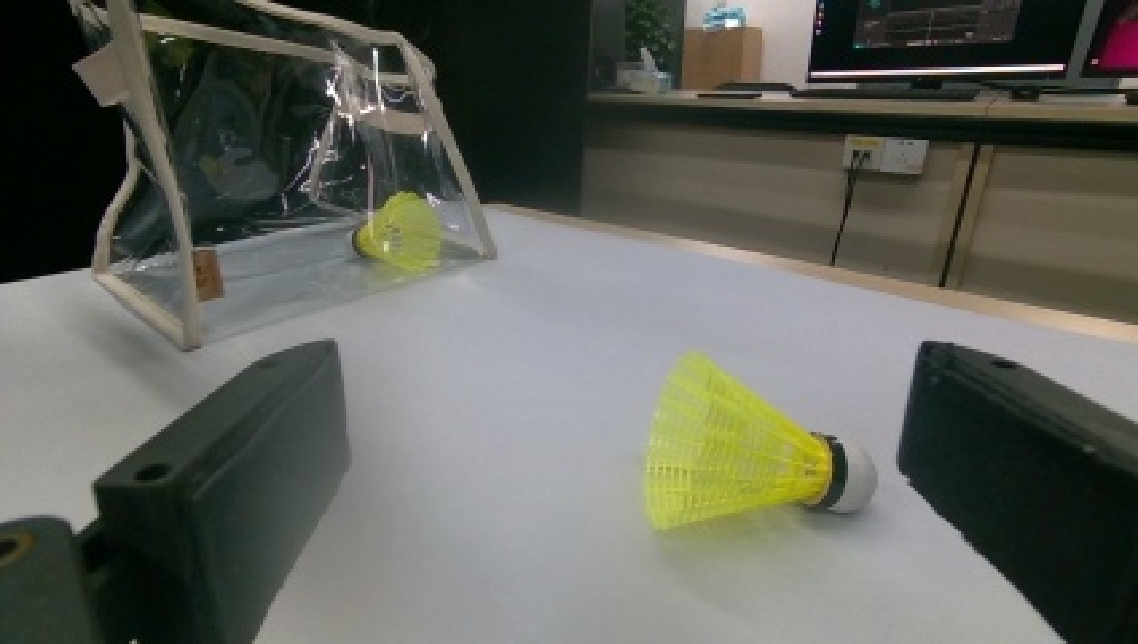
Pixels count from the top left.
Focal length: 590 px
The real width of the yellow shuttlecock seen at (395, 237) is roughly 61 mm.
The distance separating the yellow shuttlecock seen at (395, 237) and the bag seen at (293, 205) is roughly 80 mm.
